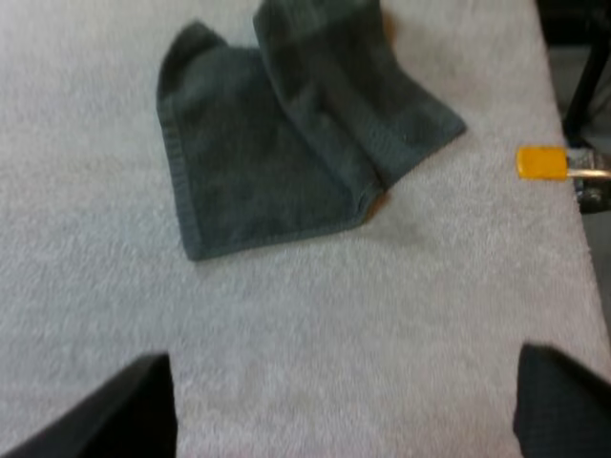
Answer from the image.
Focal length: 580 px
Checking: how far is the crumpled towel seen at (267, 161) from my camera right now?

Roughly 44.2 centimetres.

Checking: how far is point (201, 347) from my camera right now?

Roughly 39.7 centimetres.

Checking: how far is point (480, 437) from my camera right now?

Roughly 35.2 centimetres.

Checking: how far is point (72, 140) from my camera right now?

Roughly 49.6 centimetres.

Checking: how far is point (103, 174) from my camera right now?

Roughly 47.6 centimetres.

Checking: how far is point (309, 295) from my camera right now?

Roughly 40.5 centimetres.

